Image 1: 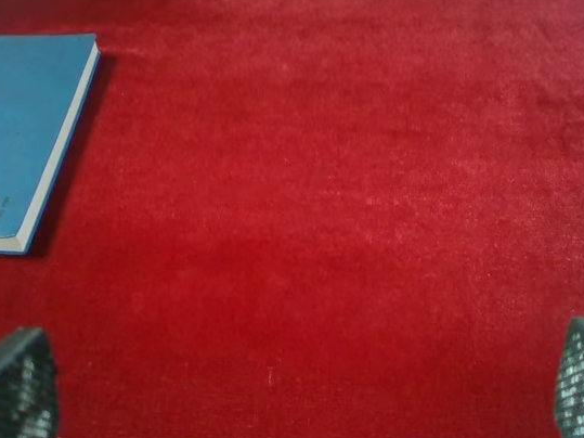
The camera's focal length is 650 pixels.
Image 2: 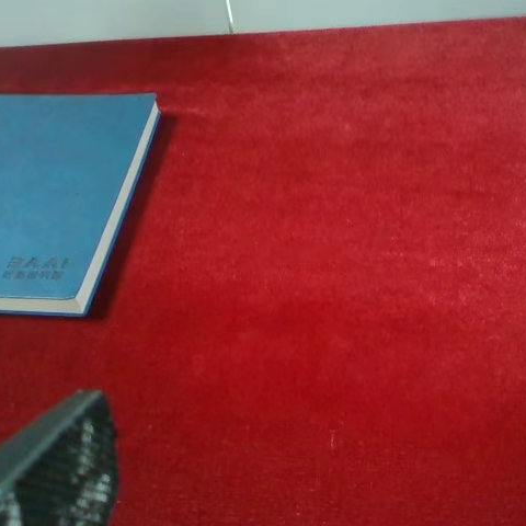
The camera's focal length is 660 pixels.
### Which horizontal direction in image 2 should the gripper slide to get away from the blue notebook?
Right.

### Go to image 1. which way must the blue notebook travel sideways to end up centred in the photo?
Right.

